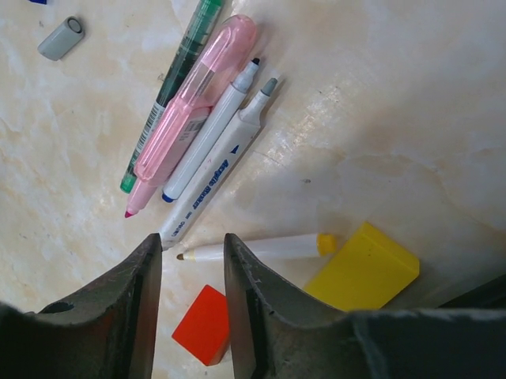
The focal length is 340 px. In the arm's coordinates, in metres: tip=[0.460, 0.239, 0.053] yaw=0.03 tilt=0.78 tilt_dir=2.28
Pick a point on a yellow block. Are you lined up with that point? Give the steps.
Yellow block: at (371, 270)
Spot straight below the gripper: (226, 217)
Gap right in the picture ≈ 0.069 m
Gap up in the picture ≈ -0.003 m
Picture right, in the arm's axes = (cos(yaw), sin(yaw)) = (cos(0.03), sin(0.03)) = (1.000, 0.030)
Picture up, in the arm's axes = (-sin(yaw), cos(yaw)) = (-0.030, 1.000)
Move = gap right × picture right + gap up × picture up = 0.069 × (1.000, 0.030) + (-0.003) × (-0.030, 1.000) = (0.069, -0.001) m
Goal = tip + move = (0.460, 0.239) + (0.069, -0.001) = (0.529, 0.238) m
Length of the move = √(0.069² + (-0.001)²) = 0.069 m
Lined up (within 0.02 m)? 0.069 ≥ 0.02, so no
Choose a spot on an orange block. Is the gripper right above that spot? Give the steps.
Orange block: at (201, 333)
Spot straight below the gripper: (226, 217)
Gap right in the picture ≈ -0.006 m
Gap up in the picture ≈ -0.064 m
Picture right, in the arm's axes = (cos(yaw), sin(yaw)) = (cos(0.03), sin(0.03)) = (1.000, 0.030)
Picture up, in the arm's axes = (-sin(yaw), cos(yaw)) = (-0.030, 1.000)
Move = gap right × picture right + gap up × picture up = -0.006 × (1.000, 0.030) + (-0.064) × (-0.030, 1.000) = (-0.004, -0.064) m
Goal = tip + move = (0.460, 0.239) + (-0.004, -0.064) = (0.456, 0.175) m
Length of the move = √((-0.004)² + (-0.064)²) = 0.064 m
Lined up (within 0.02 m)? 0.064 ≥ 0.02, so no
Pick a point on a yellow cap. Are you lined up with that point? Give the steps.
Yellow cap: at (326, 244)
Spot straight below the gripper: (226, 217)
Gap right in the picture ≈ 0.050 m
Gap up in the picture ≈ -0.001 m
Picture right, in the arm's axes = (cos(yaw), sin(yaw)) = (cos(0.03), sin(0.03)) = (1.000, 0.030)
Picture up, in the arm's axes = (-sin(yaw), cos(yaw)) = (-0.030, 1.000)
Move = gap right × picture right + gap up × picture up = 0.050 × (1.000, 0.030) + (-0.001) × (-0.030, 1.000) = (0.050, 0.001) m
Goal = tip + move = (0.460, 0.239) + (0.050, 0.001) = (0.510, 0.240) m
Length of the move = √(0.050² + 0.001²) = 0.050 m
Lined up (within 0.02 m)? 0.050 ≥ 0.02, so no
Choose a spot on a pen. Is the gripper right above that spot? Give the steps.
Pen: at (203, 20)
Spot straight below the gripper: (226, 217)
Gap right in the picture ≈ -0.009 m
Gap up in the picture ≈ 0.091 m
Picture right, in the arm's axes = (cos(yaw), sin(yaw)) = (cos(0.03), sin(0.03)) = (1.000, 0.030)
Picture up, in the arm's axes = (-sin(yaw), cos(yaw)) = (-0.030, 1.000)
Move = gap right × picture right + gap up × picture up = -0.009 × (1.000, 0.030) + 0.091 × (-0.030, 1.000) = (-0.012, 0.091) m
Goal = tip + move = (0.460, 0.239) + (-0.012, 0.091) = (0.448, 0.330) m
Length of the move = √((-0.012)² + 0.091²) = 0.092 m
Lined up (within 0.02 m)? 0.092 ≥ 0.02, so no
